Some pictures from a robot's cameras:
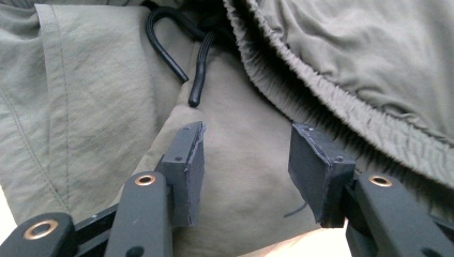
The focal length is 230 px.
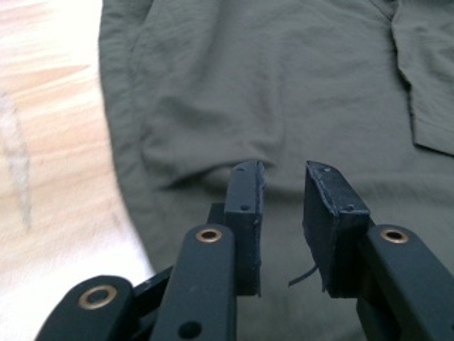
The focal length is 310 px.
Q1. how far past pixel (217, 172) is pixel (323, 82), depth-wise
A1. 2.0 in

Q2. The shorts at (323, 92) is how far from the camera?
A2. 8.6 in

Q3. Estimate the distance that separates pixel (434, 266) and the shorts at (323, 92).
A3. 7.1 in

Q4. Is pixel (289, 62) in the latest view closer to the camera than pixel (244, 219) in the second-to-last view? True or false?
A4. false

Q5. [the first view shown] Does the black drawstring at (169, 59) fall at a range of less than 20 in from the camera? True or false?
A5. true

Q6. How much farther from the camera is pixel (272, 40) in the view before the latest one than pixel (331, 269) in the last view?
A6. 4.0 in

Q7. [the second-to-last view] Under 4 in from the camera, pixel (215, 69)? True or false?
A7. false

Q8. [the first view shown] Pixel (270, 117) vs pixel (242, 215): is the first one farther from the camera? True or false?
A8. true

